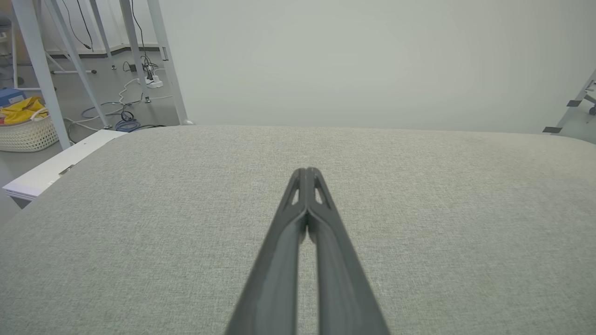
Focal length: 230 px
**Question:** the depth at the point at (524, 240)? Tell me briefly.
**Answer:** Roughly 0.235 m.

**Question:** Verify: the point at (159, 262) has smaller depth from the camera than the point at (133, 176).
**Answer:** Yes

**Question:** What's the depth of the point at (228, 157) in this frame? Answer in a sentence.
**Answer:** The camera is 0.348 m from the point at (228, 157).

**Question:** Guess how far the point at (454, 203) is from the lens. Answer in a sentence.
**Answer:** The depth is 0.277 m.

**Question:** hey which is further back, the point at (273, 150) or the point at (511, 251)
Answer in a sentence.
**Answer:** The point at (273, 150), it's more distant.

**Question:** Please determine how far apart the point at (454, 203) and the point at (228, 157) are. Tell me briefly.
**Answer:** About 0.314 m.

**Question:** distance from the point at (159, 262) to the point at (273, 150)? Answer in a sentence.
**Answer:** That's roughly 0.212 m.

